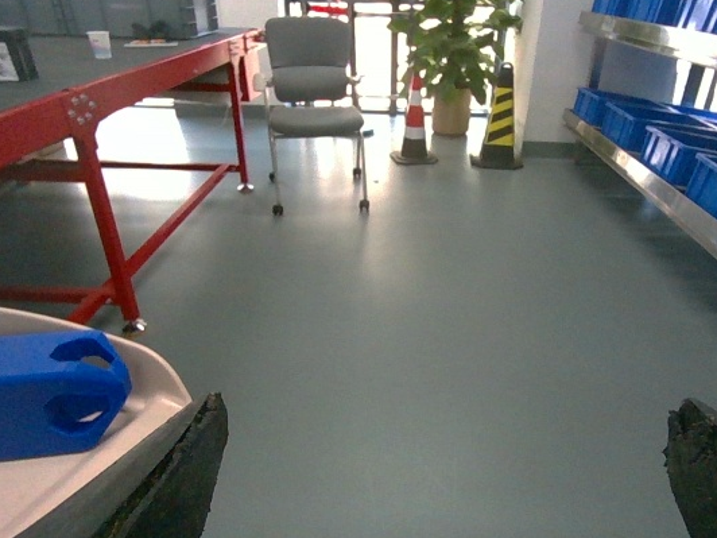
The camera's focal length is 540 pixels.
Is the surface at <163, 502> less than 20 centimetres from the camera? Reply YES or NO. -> YES
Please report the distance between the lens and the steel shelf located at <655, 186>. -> Looks like 227.3 centimetres.
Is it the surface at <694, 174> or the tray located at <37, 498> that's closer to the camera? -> It's the tray located at <37, 498>.
